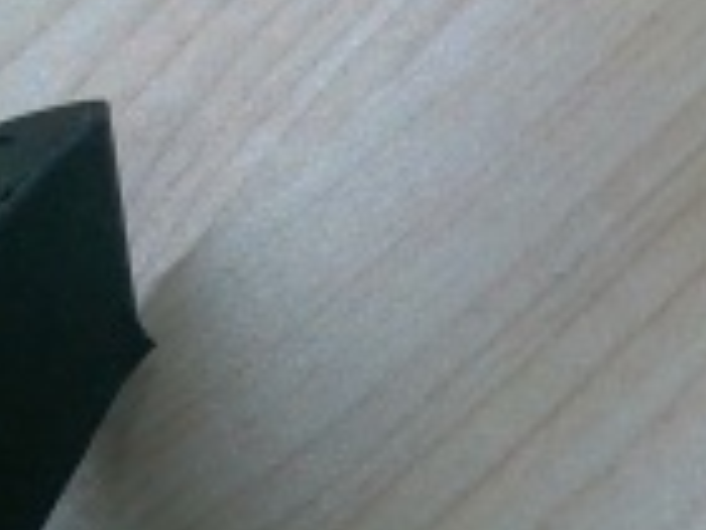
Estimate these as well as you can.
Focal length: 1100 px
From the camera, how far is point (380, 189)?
0.112 m
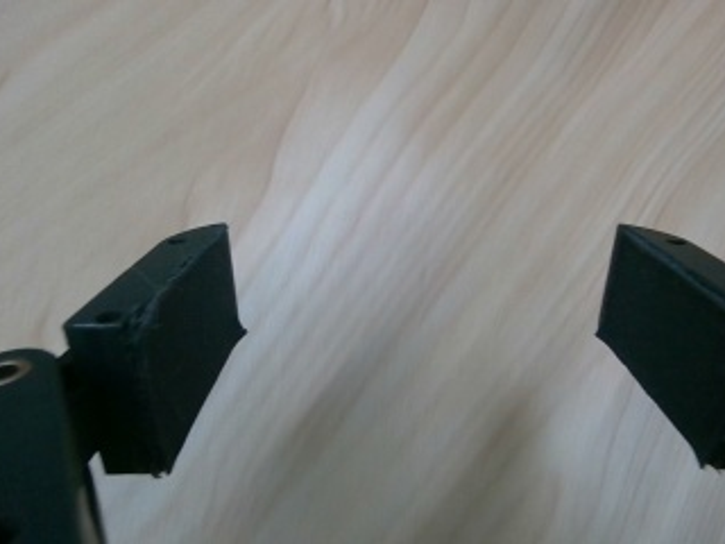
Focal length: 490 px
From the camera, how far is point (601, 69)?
0.181 m
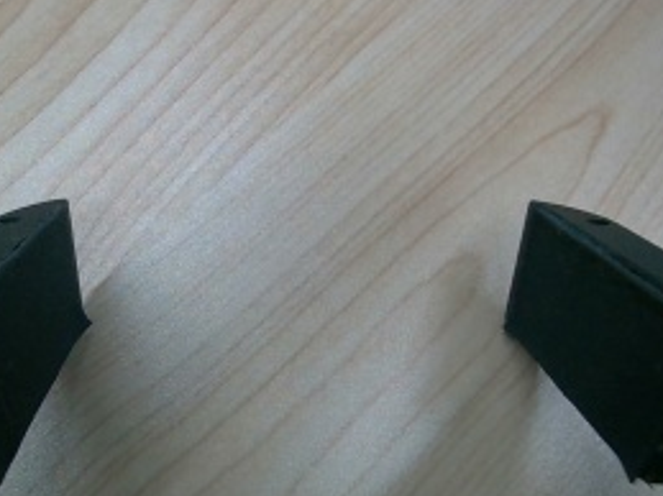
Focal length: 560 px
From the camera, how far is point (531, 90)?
0.135 m
